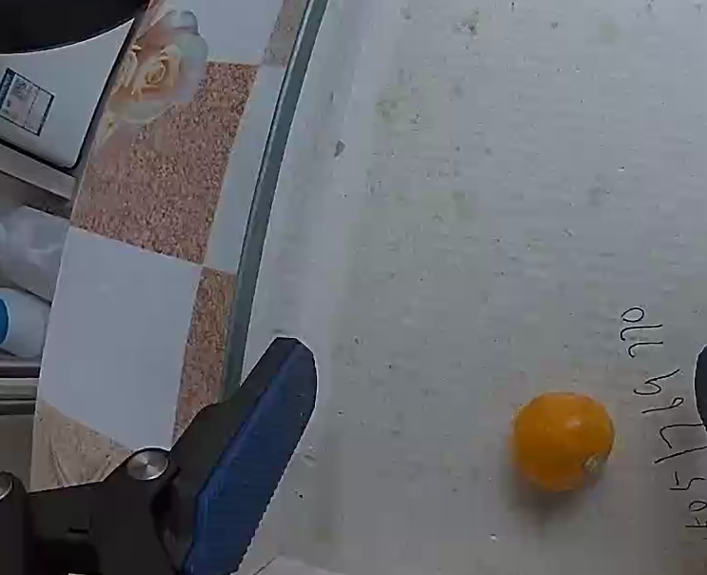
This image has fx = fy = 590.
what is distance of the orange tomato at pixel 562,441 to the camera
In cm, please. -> It's 11.2 cm away.
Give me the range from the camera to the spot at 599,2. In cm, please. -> About 13.5 cm from the camera.
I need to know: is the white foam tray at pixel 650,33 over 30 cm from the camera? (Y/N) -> N
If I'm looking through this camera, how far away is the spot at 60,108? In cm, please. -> Roughly 81.3 cm.
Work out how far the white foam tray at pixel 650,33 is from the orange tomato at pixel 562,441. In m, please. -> Best guess: 0.107 m.
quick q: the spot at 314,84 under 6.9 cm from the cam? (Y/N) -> N
